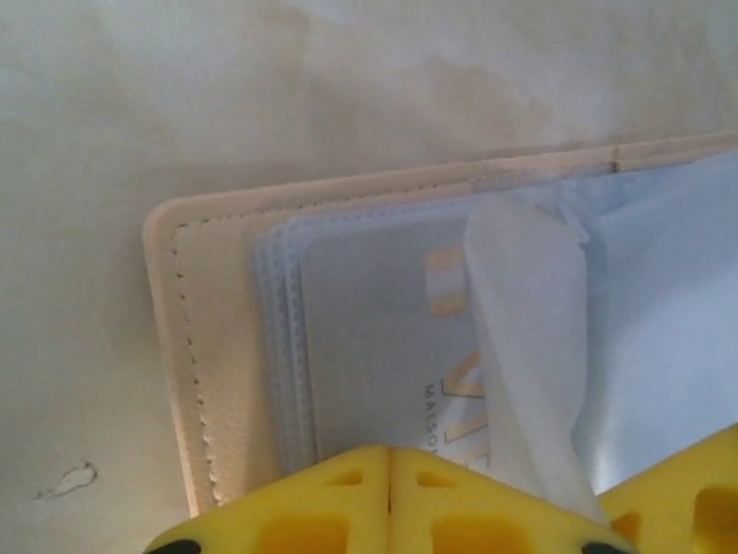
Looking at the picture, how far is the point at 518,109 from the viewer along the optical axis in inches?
4.78

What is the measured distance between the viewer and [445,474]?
0.08 meters

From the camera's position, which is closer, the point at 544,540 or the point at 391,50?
the point at 544,540

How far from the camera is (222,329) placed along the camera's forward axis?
90 millimetres

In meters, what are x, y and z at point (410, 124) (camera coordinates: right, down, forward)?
(0.007, -0.027, 0.108)

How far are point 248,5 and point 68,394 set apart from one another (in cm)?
6.2

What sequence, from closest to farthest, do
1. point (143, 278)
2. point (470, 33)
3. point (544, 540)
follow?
point (544, 540)
point (143, 278)
point (470, 33)

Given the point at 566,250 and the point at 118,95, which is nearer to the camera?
the point at 118,95

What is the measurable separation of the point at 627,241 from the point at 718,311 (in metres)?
0.04

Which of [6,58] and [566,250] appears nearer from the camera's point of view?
[6,58]

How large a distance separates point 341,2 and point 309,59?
0.039 ft

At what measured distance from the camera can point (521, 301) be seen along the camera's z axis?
115mm

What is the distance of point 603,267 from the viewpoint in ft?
0.43

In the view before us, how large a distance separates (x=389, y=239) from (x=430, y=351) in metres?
0.02

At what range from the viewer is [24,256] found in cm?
7.9

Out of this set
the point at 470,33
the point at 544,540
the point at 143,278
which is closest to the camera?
the point at 544,540

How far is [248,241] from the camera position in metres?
0.09

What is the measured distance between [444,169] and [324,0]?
0.04m

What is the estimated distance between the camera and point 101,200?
0.08 metres

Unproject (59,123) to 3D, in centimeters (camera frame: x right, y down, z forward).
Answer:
(-4.0, -2.0, 8.0)

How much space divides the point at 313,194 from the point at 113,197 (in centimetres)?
3.0

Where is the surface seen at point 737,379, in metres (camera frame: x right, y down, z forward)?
(0.100, 0.028, 0.163)

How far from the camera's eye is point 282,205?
96 mm
